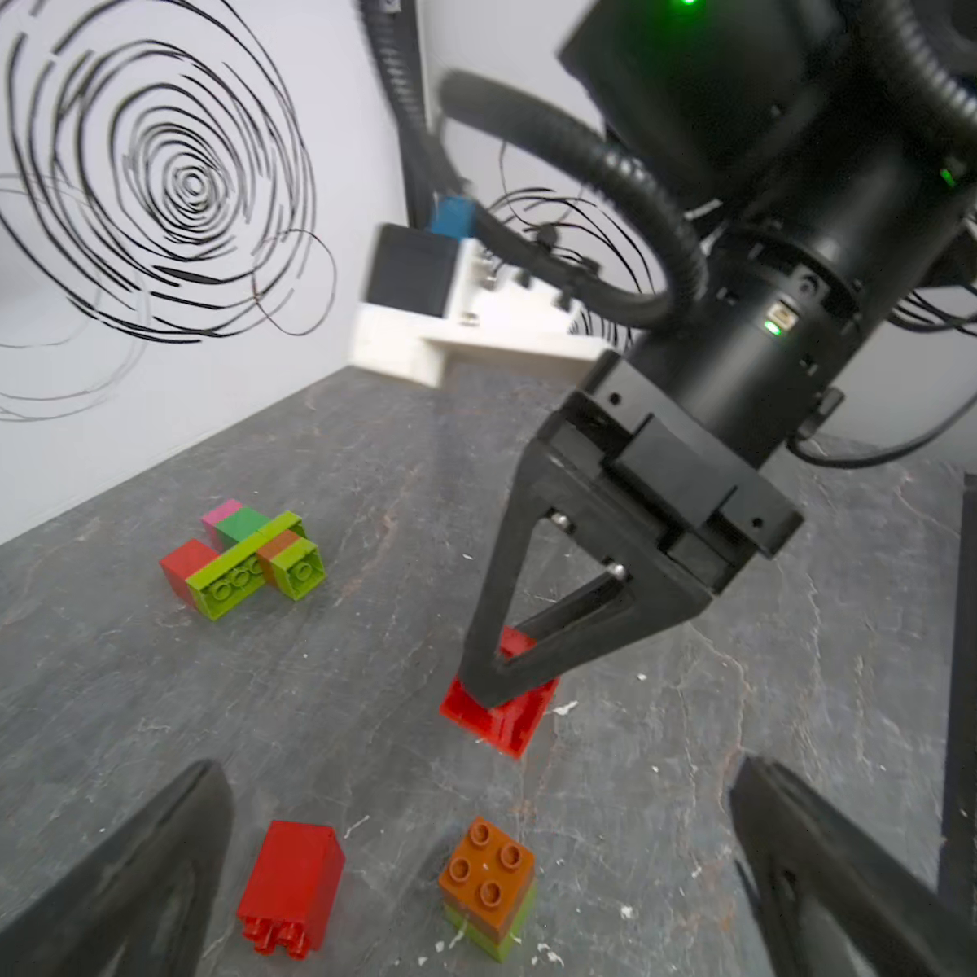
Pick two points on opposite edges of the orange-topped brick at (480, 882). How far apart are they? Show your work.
Physical span ≈ 3.7 cm
Endpoints: (448, 861), (523, 910)
Span in pixels = sqrt((523 - 448)^2 + (910 - 861)^2) = 90 px
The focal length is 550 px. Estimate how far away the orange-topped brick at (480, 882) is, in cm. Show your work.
Distance = focal length * physical span / span in pixels = 550 * 3.7 / 90 = 22.6 cm
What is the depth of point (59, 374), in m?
0.521
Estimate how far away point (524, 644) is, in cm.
19.4
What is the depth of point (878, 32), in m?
0.133
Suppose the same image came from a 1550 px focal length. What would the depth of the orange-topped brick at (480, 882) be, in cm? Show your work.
Distance = focal length * physical span / span in pixels = 1550 * 3.7 / 90 = 63.7 cm
